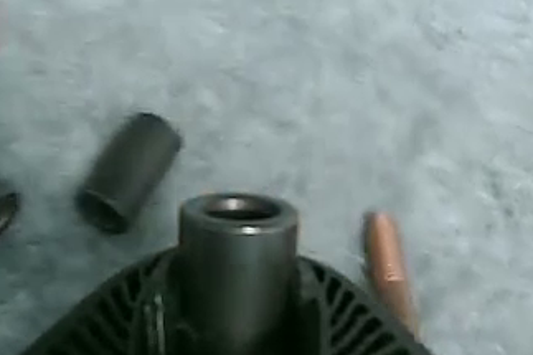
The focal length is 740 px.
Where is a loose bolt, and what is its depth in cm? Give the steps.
Pixel: (388, 268)
Edge pixels: (366, 279), (407, 270)
Span in the image = √((407 − 366)² + (279 − 270)²) = 42 px
Real span ≈ 1.2 cm
Distance = focal length × real span / span in the image = 740 × 1.2 / 42 = 21.1 cm
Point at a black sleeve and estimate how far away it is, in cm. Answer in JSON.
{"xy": [236, 304], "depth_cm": 11.3}
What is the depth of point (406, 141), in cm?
25.4
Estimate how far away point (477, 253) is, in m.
0.232
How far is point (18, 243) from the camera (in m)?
0.200
